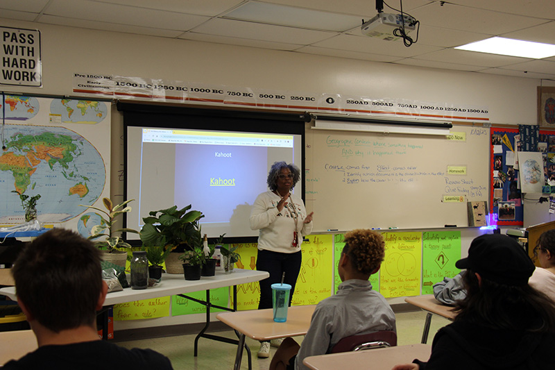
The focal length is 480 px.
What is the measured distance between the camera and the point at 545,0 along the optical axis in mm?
3572

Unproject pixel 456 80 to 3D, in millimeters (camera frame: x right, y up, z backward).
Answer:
(2188, 1269, -5906)

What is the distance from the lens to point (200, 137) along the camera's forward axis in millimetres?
4711

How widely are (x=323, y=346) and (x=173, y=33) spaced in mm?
3370

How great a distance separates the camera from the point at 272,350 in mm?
4203

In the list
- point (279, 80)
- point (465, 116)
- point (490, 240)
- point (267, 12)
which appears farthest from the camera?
point (465, 116)

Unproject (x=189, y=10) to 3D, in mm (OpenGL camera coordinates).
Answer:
(-696, 1380, -3838)

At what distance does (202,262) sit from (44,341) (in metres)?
2.34

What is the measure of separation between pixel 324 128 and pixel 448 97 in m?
1.76

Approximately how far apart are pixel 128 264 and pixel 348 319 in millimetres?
2967

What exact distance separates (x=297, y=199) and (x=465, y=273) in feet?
9.88

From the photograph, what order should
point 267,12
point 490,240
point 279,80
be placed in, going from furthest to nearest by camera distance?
point 279,80
point 267,12
point 490,240

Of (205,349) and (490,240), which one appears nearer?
(490,240)

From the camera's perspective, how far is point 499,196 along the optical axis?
607 cm

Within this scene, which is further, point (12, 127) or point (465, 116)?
point (465, 116)

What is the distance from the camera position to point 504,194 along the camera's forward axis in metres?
6.10

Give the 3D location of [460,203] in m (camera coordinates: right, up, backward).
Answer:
(2.23, -0.23, -5.89)

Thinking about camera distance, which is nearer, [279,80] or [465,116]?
[279,80]

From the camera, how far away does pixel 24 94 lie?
4.08 meters

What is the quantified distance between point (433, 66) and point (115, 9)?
366 cm

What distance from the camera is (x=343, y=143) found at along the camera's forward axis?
532 centimetres

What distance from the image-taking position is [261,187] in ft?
16.2

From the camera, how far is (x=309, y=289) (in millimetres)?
5180
